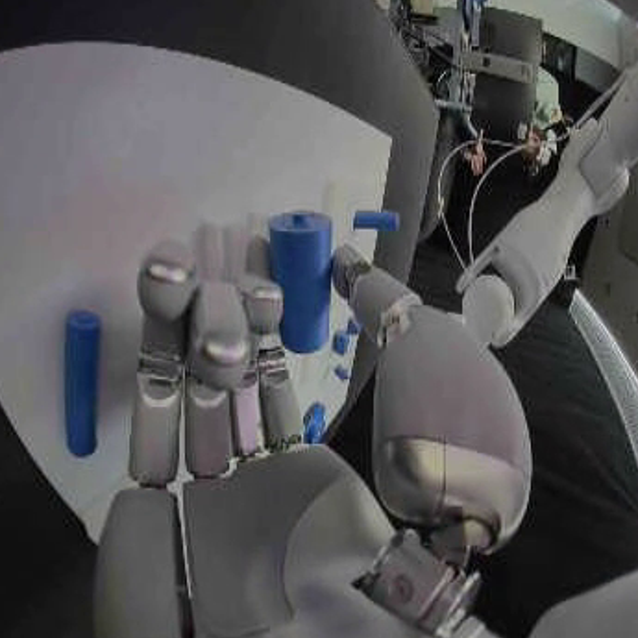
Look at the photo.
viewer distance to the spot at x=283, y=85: 12.8cm
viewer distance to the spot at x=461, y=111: 84.5cm
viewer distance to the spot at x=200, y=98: 9.0cm
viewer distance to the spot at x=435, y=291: 168.1cm
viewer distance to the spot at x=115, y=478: 10.7cm
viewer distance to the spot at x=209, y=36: 8.1cm
